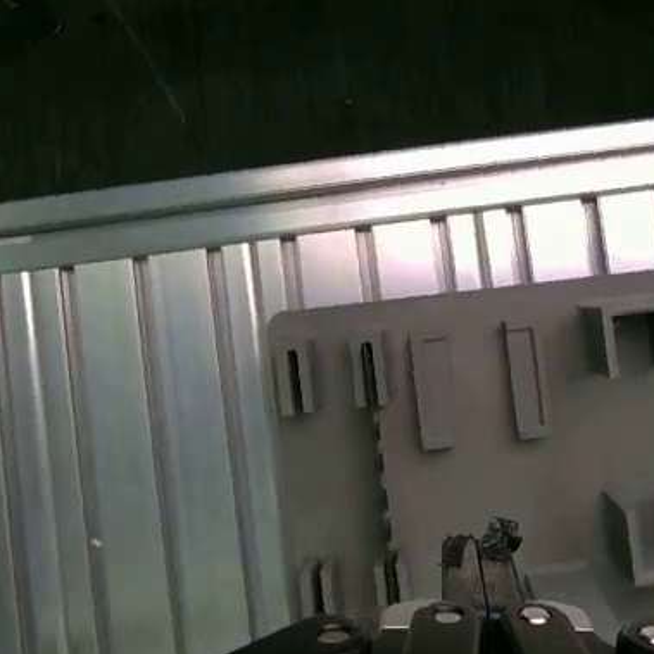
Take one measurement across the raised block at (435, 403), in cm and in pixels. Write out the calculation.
Physical size ~ 5.7 cm
Opposite edges: (428, 333), (440, 450)
Size in pixels = sqrt((440 - 428)**2 + (450 - 333)**2) = 118 px
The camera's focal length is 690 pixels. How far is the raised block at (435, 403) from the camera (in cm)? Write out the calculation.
Depth = focal length * physical size / size in pixels = 690 * 5.7 / 118 = 33.3 cm
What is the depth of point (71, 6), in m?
1.193
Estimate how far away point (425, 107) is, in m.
1.158
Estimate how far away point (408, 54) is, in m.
1.170
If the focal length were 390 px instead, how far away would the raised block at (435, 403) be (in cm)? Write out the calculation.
Depth = focal length * physical size / size in pixels = 390 * 5.7 / 118 = 18.8 cm
